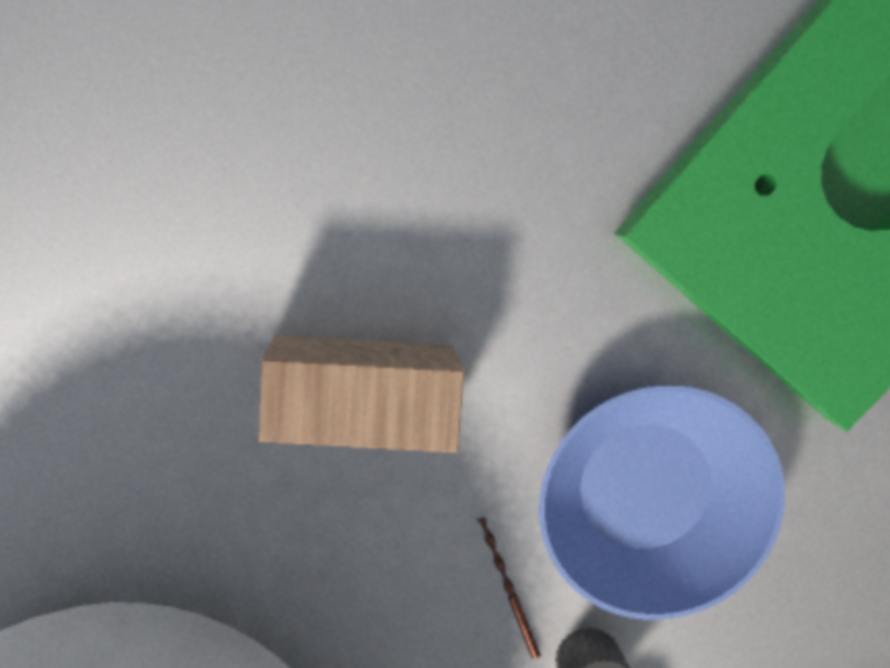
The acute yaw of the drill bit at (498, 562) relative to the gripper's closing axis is 68 deg.
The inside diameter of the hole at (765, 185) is 0.8 cm.
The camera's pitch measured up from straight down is 10 deg.
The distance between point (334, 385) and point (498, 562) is 11.6 cm.
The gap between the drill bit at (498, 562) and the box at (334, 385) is 4.2 cm.
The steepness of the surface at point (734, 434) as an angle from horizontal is 55 deg.
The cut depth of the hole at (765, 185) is 1.5 cm.
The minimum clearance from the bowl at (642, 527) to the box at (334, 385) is 3.7 cm.
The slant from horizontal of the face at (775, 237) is 0 deg.
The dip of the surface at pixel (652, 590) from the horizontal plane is 54 deg.
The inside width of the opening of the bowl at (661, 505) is 8.6 cm.
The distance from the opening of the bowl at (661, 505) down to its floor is 2.4 cm.
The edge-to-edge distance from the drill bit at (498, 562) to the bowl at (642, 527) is 2.7 cm.
